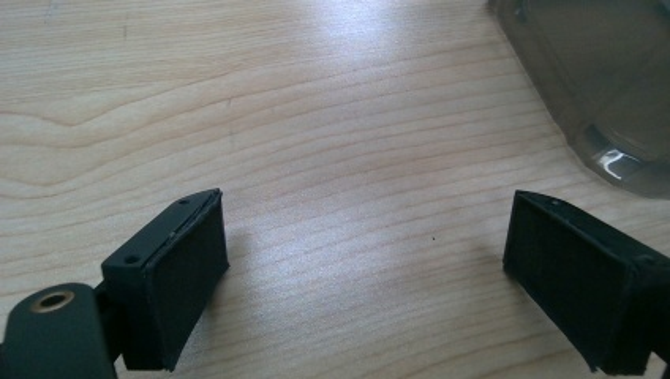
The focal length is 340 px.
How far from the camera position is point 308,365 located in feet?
0.29

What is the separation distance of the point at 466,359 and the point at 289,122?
9.2 cm

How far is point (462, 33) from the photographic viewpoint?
147mm

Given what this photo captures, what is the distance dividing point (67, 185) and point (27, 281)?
31 millimetres

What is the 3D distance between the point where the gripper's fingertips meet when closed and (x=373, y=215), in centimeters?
0.7

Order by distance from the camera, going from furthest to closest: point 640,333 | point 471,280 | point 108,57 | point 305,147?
1. point 108,57
2. point 305,147
3. point 471,280
4. point 640,333

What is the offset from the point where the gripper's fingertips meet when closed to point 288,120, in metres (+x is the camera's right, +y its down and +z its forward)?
(-0.026, -0.032, 0.011)

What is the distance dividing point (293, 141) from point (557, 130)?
95 mm

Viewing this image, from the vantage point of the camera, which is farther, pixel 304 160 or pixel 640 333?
pixel 304 160

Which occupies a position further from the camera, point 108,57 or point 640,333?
point 108,57

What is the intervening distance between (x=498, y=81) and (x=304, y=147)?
0.267 ft

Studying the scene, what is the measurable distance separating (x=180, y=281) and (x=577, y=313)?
0.08 m

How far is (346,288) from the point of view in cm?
9.7

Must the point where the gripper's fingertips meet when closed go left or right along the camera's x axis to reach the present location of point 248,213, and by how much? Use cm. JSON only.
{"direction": "left", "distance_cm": 3.7}

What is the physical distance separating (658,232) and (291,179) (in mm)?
115

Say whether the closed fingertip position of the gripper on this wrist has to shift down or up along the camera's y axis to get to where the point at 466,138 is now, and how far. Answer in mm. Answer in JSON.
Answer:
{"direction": "up", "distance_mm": 26}

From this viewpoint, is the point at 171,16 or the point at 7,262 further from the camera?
the point at 171,16

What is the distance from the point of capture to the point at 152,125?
12.3cm

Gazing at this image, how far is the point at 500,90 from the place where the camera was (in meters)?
0.13

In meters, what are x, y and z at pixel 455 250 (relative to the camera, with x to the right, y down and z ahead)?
(0.036, 0.018, 0.102)

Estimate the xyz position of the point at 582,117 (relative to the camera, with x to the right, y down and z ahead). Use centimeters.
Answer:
(9.0, -2.6, 12.4)

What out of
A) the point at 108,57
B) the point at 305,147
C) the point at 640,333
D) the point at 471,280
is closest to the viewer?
the point at 640,333

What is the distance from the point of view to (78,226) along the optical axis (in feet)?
0.34

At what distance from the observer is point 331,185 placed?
0.11 metres

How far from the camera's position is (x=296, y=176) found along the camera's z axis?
0.11 metres

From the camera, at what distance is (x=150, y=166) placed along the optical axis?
115mm

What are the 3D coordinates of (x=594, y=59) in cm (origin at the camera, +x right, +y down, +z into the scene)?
(10.6, -5.3, 13.8)
